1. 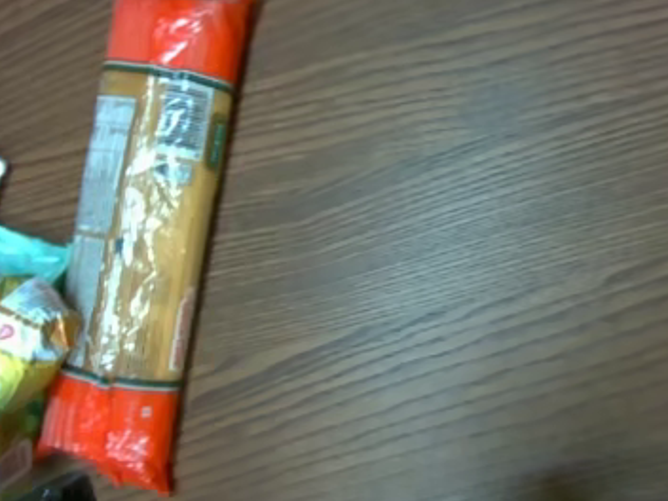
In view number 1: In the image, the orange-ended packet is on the left.
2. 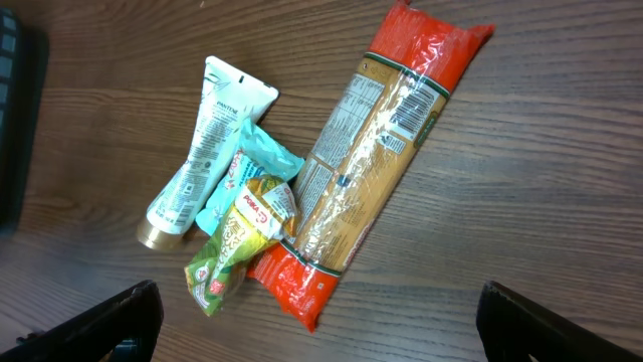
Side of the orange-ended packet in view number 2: right.
